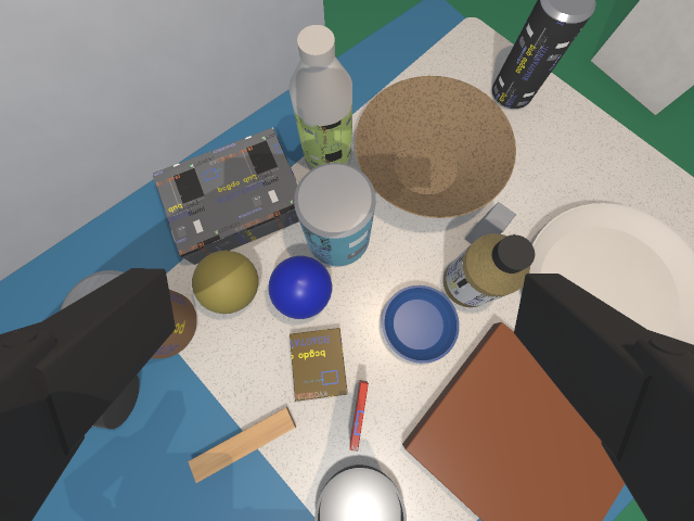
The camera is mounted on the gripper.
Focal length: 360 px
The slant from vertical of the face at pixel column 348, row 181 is 90 degrees.
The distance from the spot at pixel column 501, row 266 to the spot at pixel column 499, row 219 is 82 millimetres.
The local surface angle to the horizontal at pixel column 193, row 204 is 0 degrees.
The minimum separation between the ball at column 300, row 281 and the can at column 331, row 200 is 7 millimetres.
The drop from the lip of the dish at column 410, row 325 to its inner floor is 12 millimetres.
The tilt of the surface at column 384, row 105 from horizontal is 47 degrees.
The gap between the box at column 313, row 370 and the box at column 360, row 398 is 10 millimetres.
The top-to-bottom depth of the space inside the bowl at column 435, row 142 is 49 millimetres.
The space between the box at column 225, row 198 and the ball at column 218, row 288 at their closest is 11 millimetres.
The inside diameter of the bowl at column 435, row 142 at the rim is 174 millimetres.
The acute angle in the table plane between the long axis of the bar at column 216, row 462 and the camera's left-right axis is 28 degrees.
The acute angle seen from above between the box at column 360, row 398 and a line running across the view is 80 degrees.
